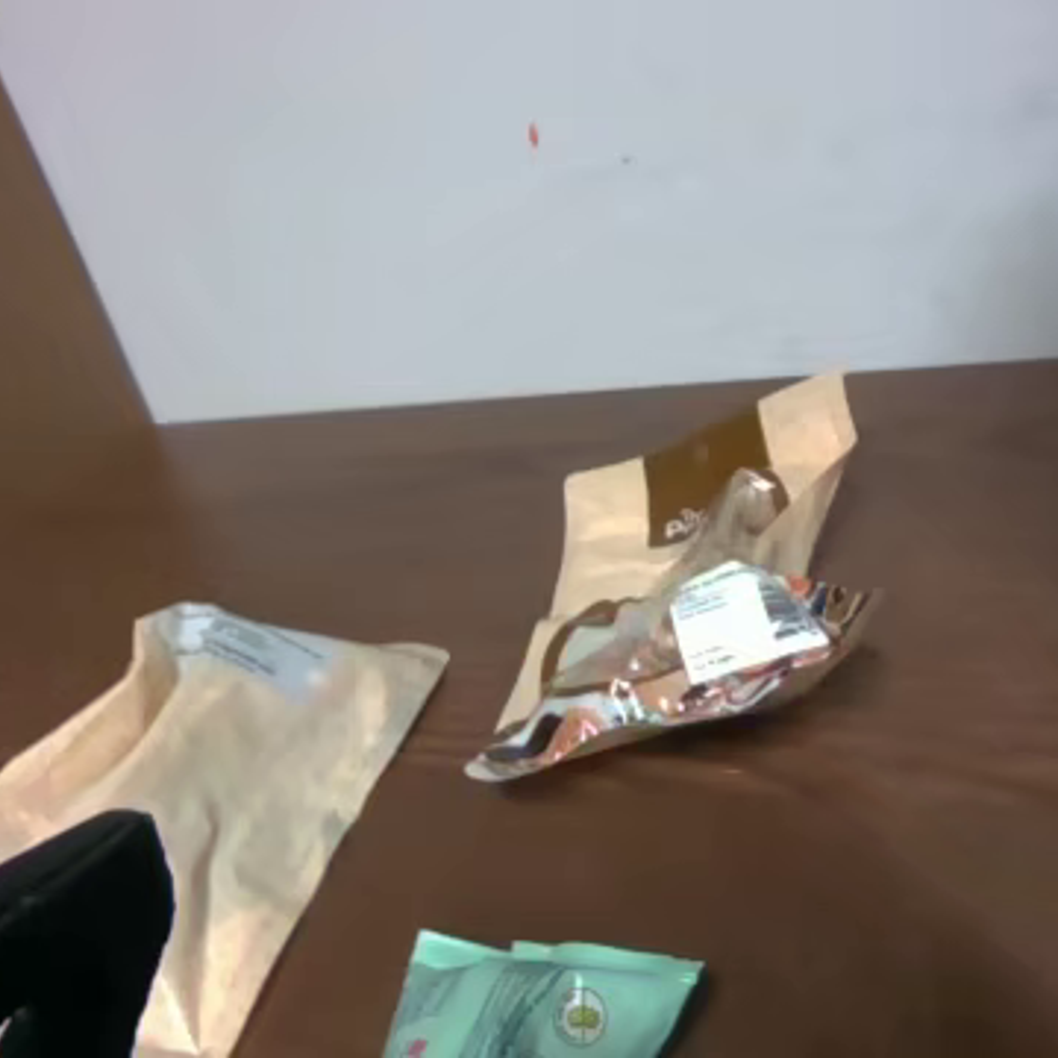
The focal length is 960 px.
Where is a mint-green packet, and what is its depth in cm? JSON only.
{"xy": [539, 1000], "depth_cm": 23.2}
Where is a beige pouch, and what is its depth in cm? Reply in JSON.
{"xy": [239, 739], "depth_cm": 34.8}
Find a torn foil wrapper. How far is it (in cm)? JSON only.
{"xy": [703, 650], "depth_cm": 33.0}
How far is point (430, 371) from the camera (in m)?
0.68
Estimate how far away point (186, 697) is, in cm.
34.9
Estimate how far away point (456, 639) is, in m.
0.44
